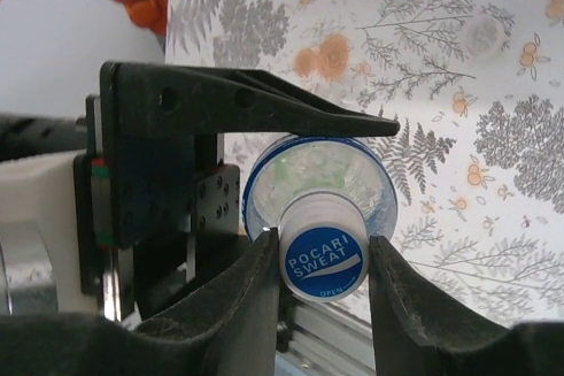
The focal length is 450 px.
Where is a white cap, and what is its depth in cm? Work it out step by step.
Location: (323, 237)
Edges: (323, 192), (323, 301)
Size in the image = 301 - 192 = 109 px
Physical size ≈ 3.5 cm
Distance from the camera = focal length * physical size / size in the image = 450 * 3.5 / 109 = 14.4 cm
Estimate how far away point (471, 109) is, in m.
0.36
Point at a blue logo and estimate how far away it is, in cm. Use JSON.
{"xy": [323, 260], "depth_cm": 13.5}
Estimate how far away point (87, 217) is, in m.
0.15
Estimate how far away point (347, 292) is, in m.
0.14
